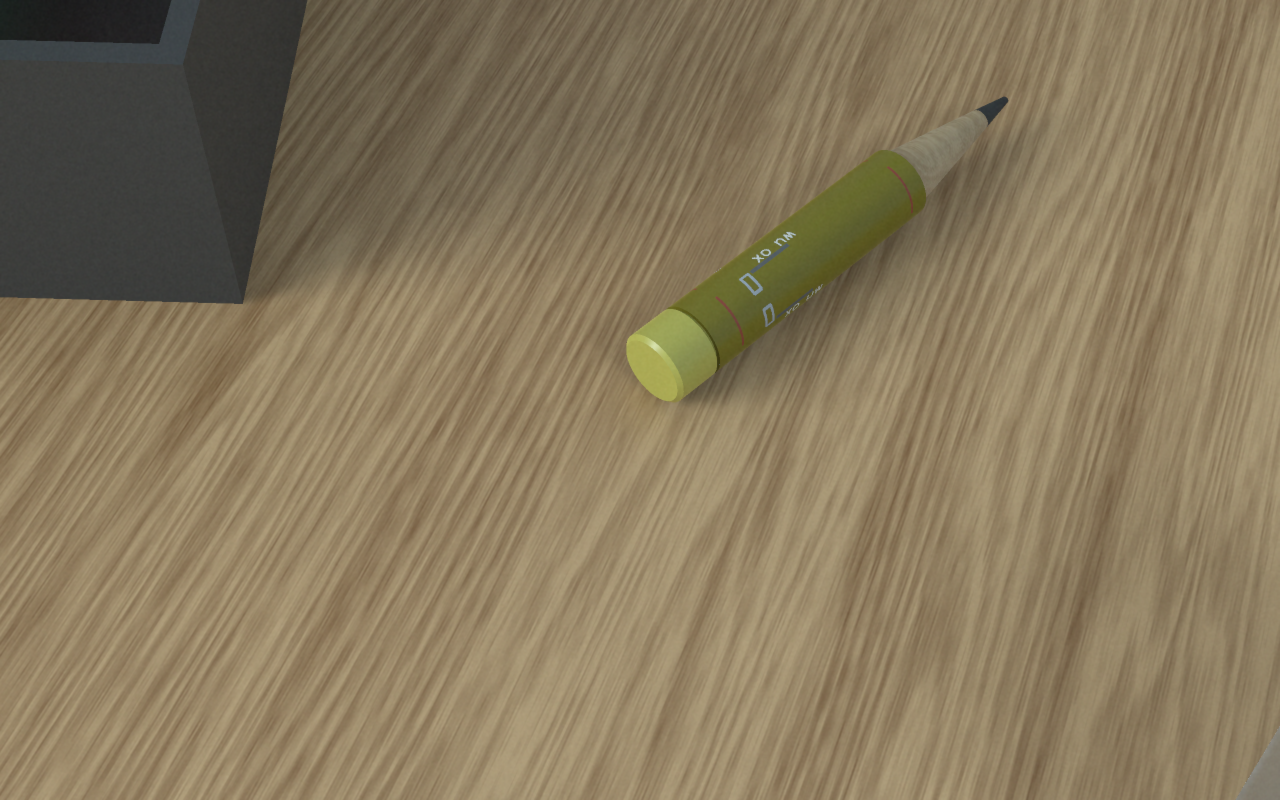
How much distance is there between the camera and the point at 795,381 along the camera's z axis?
16.61 inches

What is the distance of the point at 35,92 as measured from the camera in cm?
38.3

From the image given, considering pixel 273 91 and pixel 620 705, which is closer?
pixel 620 705

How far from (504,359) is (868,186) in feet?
0.31

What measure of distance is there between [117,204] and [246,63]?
1.90 inches

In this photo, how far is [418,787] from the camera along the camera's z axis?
0.36 meters

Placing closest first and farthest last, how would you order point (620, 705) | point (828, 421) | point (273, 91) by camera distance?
point (620, 705)
point (828, 421)
point (273, 91)

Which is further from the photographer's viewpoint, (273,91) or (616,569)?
(273,91)

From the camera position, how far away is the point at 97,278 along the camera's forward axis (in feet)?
1.41

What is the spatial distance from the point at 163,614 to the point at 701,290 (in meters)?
0.14

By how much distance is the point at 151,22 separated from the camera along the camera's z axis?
19.32 inches

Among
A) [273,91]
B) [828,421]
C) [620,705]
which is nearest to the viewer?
[620,705]

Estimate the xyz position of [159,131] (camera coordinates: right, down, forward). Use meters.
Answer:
(-0.102, -0.057, 0.391)

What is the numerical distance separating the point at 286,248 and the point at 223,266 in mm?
24

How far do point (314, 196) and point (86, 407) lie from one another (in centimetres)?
8.0

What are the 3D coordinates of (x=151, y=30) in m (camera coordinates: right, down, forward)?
(-0.130, -0.098, 0.489)

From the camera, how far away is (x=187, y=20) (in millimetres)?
384

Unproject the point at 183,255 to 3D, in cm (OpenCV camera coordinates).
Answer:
(-10.5, -3.3, 42.2)

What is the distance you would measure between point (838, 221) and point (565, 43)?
106 millimetres

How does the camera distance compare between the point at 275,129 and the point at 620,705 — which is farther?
the point at 275,129

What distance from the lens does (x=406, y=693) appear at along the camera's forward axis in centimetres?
37.2

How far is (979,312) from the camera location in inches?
17.12

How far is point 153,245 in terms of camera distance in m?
0.42
